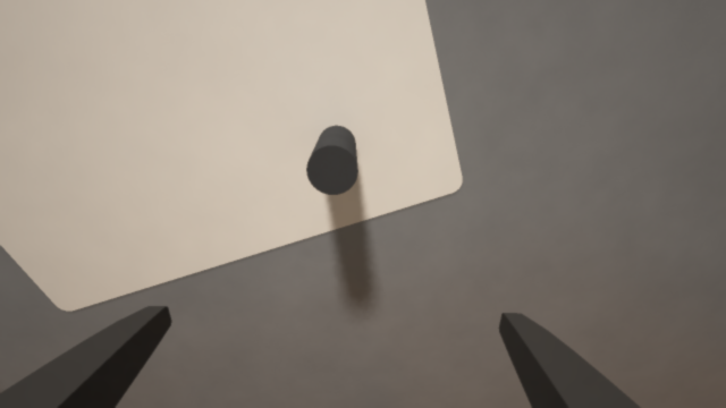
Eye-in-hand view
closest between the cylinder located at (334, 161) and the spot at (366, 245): cylinder located at (334, 161)
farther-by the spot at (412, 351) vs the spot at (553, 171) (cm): 7
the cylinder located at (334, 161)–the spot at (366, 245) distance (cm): 12
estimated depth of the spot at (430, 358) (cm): 33
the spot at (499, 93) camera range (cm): 23
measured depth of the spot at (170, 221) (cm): 26
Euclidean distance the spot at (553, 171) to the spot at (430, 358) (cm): 22
